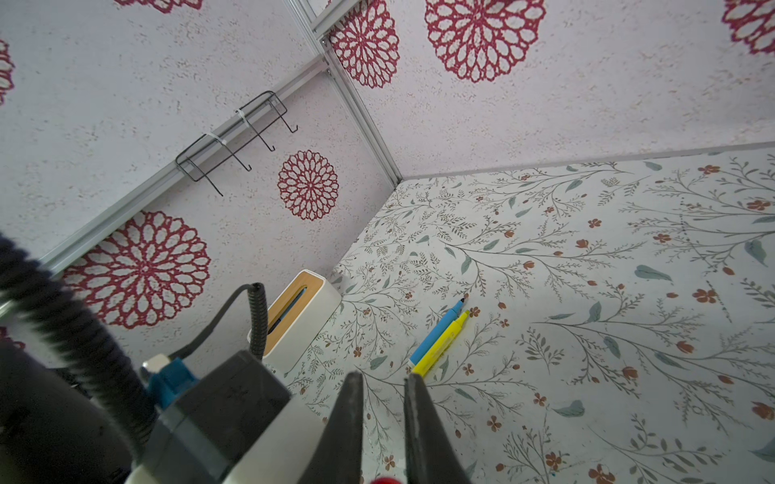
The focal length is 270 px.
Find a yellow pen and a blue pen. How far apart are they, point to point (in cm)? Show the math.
Yellow pen: pixel (448, 336), depth ≈ 38.2 cm
Blue pen: pixel (453, 313), depth ≈ 40.4 cm
Difference across the image ≈ 2.8 cm
Depth difference = 40.4 - 38.2 = 2.2 cm
Total distance = √(difference across the image² + depth difference²) = √(2.8² + 2.2²) = 3.6 cm
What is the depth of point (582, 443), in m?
0.25
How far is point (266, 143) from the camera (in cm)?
62.9
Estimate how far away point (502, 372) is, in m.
0.33
